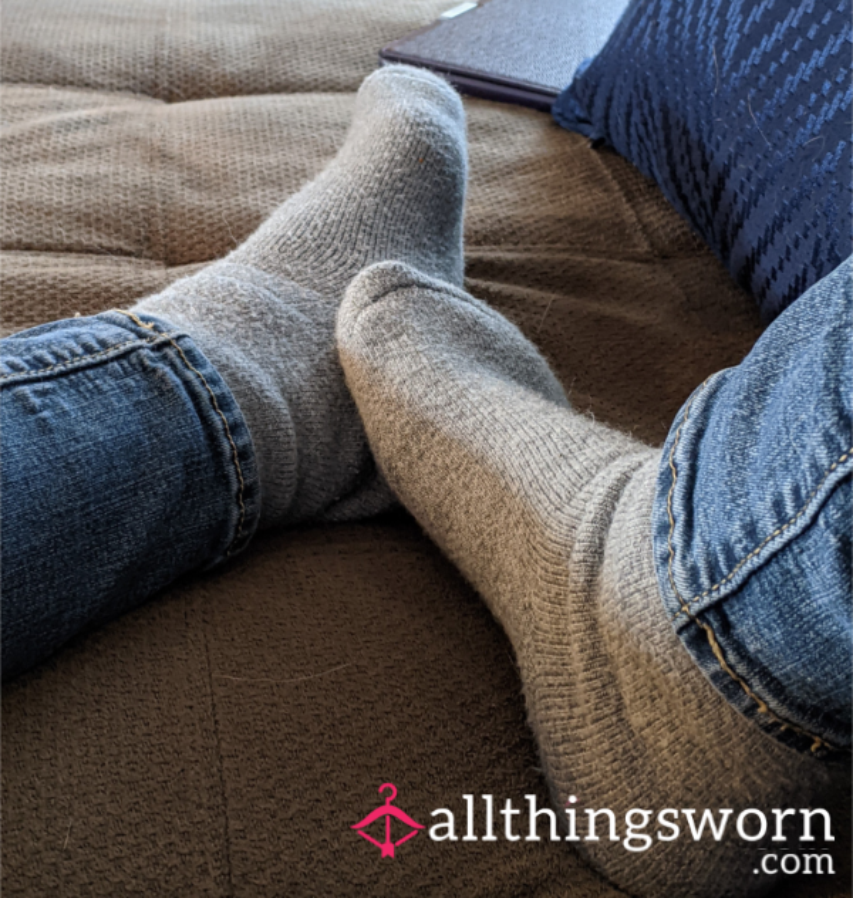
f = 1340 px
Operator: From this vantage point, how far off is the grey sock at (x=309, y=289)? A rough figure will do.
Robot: Estimated at 0.68 m.
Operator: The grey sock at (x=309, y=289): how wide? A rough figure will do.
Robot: It's about 0.11 m across.
